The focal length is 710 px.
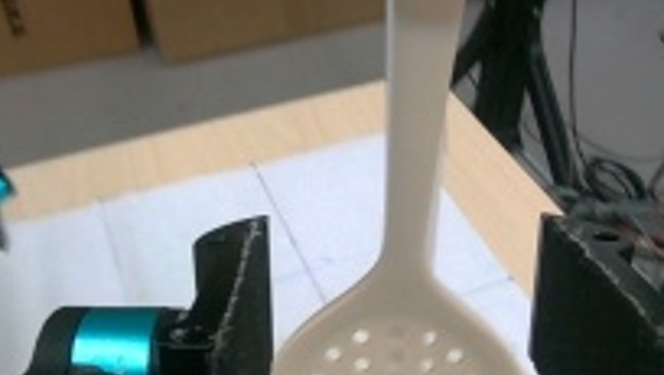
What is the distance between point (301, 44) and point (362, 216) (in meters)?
1.60

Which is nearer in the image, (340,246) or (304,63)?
(340,246)

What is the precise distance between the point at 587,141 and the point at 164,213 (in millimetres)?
1376

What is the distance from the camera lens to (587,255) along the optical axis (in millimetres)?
90

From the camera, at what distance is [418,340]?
0.26 m

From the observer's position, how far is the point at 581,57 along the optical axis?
1.98 metres

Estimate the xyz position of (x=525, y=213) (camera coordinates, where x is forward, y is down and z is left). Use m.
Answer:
(0.562, 0.021, -0.154)

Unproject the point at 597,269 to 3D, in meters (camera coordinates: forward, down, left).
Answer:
(0.087, 0.010, -0.033)

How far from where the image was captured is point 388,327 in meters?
0.26

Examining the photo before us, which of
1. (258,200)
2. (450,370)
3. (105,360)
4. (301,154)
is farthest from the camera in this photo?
(301,154)

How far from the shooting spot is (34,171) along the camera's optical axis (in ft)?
2.05

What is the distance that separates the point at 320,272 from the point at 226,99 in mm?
1431

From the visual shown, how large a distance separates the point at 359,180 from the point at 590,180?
108.8 cm

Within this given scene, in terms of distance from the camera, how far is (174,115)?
5.996 feet

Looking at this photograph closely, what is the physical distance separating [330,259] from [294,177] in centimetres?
9.8

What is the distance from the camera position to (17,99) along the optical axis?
1.89m

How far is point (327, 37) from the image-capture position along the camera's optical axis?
211.5 centimetres

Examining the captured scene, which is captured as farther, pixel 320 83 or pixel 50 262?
pixel 320 83

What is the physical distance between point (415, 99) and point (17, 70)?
2.01 meters

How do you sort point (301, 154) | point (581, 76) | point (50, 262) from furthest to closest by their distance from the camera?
point (581, 76), point (301, 154), point (50, 262)

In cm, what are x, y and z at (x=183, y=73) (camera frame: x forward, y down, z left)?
(197.3, -30.9, 40.6)

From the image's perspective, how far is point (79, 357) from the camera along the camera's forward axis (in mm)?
75

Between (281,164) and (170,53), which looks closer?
(281,164)
